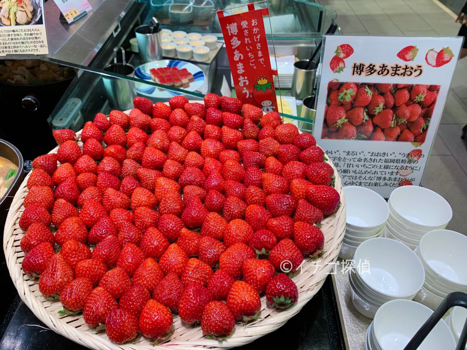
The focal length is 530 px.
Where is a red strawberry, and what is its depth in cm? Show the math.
Position in the image: (55, 276)
Edges: (44, 296), (63, 258)
Span in the image = sqrt((63 - 44)^2 + (296 - 258)^2) = 42 px
True span: about 5.0 cm
Depth = focal length * true span / span in the image = 530 * 5.0 / 42 = 63.1 cm
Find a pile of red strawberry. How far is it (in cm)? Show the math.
Position in the image: (175, 215)
Edges: (21, 245), (332, 187)
Span in the image = sqrt((332 - 21)^2 + (245 - 187)^2) = 316 px
True span: about 41.8 cm
Depth = focal length * true span / span in the image = 530 * 41.8 / 316 = 70.1 cm
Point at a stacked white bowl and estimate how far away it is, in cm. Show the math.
Position in the image: (383, 274)
Edges: (352, 301), (412, 251)
Span in the image = sqrt((412 - 352)^2 + (301 - 251)^2) = 78 px
True span: about 10.4 cm
Depth = focal length * true span / span in the image = 530 * 10.4 / 78 = 70.7 cm
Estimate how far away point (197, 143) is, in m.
0.80
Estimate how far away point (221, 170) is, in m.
0.76
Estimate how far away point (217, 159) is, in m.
0.79
